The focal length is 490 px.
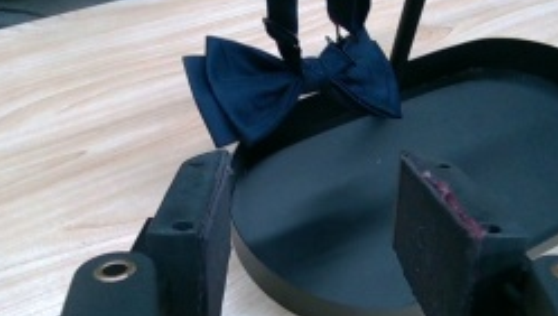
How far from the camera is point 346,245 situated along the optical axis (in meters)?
0.29

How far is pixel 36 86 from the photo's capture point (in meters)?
0.37

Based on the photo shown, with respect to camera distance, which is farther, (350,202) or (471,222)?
(350,202)

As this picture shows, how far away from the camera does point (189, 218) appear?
78 millimetres

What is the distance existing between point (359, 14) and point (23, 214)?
0.757 ft

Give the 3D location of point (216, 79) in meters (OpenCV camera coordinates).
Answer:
(-0.028, -0.035, 0.217)

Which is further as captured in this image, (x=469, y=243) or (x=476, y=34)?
(x=476, y=34)

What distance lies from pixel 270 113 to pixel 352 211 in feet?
0.36

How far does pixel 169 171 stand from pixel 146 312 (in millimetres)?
268

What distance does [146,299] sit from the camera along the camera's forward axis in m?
0.06

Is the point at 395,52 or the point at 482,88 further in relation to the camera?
the point at 482,88

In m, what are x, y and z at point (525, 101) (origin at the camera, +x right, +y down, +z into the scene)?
(0.187, -0.042, 0.374)

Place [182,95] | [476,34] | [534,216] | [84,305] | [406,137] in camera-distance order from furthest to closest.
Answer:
[476,34] → [182,95] → [406,137] → [534,216] → [84,305]

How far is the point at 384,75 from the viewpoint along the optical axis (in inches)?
10.22

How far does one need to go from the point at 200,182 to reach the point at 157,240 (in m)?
0.02

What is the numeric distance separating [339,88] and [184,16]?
25.1 cm

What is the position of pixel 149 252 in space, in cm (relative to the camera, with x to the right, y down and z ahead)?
(-2.0, 1.4, 7.4)

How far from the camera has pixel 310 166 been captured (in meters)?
0.33

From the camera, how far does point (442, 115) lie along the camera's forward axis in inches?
14.22

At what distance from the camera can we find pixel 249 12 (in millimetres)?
449

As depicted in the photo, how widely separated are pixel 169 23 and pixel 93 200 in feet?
0.64

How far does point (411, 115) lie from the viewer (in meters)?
0.36

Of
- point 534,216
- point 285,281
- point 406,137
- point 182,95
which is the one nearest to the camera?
point 285,281
